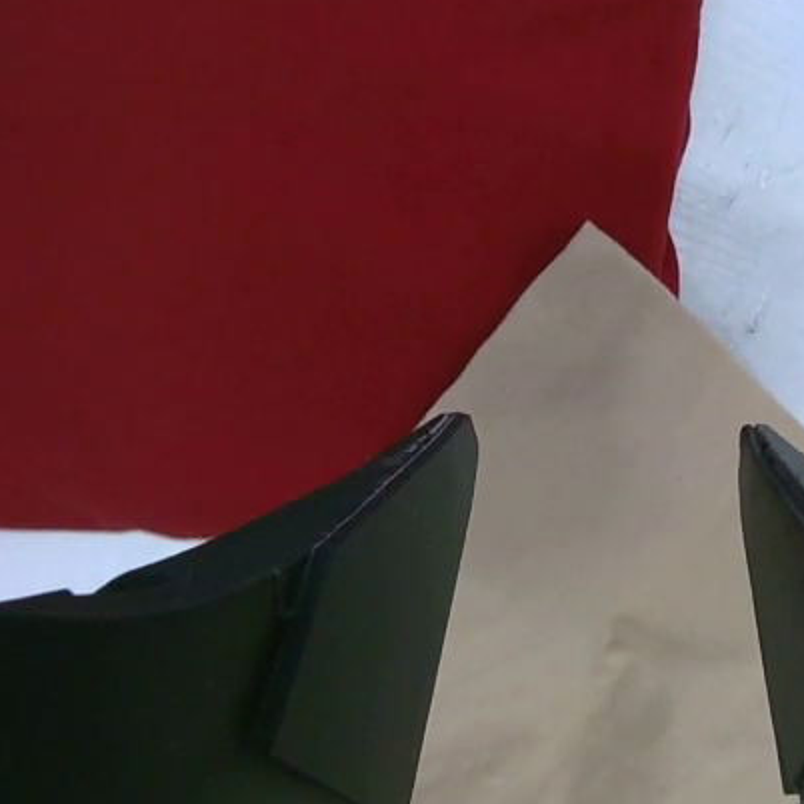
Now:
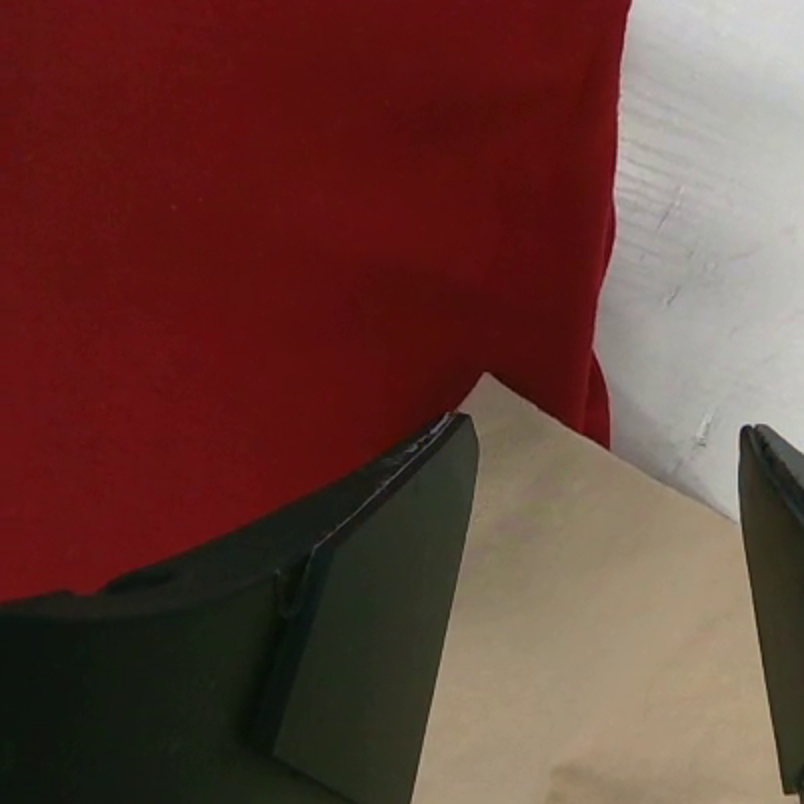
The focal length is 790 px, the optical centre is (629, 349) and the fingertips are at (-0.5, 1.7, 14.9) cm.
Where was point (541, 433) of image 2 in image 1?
[629, 275]
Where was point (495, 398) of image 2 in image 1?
[593, 243]
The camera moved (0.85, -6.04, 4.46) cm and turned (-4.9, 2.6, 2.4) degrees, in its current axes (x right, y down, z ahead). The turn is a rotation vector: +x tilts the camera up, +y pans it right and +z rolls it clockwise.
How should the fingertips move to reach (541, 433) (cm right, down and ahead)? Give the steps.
Match in image 1: (629, 275)
Lens distortion: small
Without the rotation = (629, 275) rotated by (4.9, -2.6, -2.4) degrees = (588, 207)
Parallax in y = 207 - 433 = -226 px
Pixels from centre = 207 - 349 = -142 px
Depth = (focal length * move down - pixels from centre * move ahead) / parallax = (790 * (-6.04) - (-142) * 4.46) / (-226) = (-4771.6 - (-633.32)) / (-226) = -4138.28 / (-226) = 18.3 cm
Right of the camera = (x - centre x) * depth / focal length = (541 - 629) * 18.3 / 790 = -2.0 cm
Down from the camera = (y - centre y) * depth / focal length = (433 - 349) * 18.3 / 790 = 1.9 cm
From the fingertips = (right, down, depth) - fingertips = (-2.0, 1.9, 18.3) - (-0.5, 1.7, 14.9) = (-1.5, 0.2, 3.4) cm
Is that point where the fingertips would close? no
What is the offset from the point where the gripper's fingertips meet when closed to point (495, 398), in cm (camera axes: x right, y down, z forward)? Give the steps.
Match in image 1: (593, 243)
Lens distortion: small
Without the rotation = (593, 243) rotated by (4.9, -2.6, -2.4) degrees = (550, 175)
Parallax in y = 175 - 398 = -223 px
Pixels from centre = 175 - 349 = -174 px
Depth = (focal length * move down - pixels from centre * move ahead) / parallax = (790 * (-6.04) - (-174) * 4.46) / (-223) = (-4771.6 - (-776.04)) / (-223) = -3995.56 / (-223) = 17.9 cm
Right of the camera = (x - centre x) * depth / focal length = (495 - 629) * 17.9 / 790 = -3.0 cm
Down from the camera = (y - centre y) * depth / focal length = (398 - 349) * 17.9 / 790 = 1.1 cm
From the fingertips = (right, down, depth) - fingertips = (-3.0, 1.1, 17.9) - (-0.5, 1.7, 14.9) = (-2.5, -0.6, 3.0) cm
Is that point where the fingertips would close? no
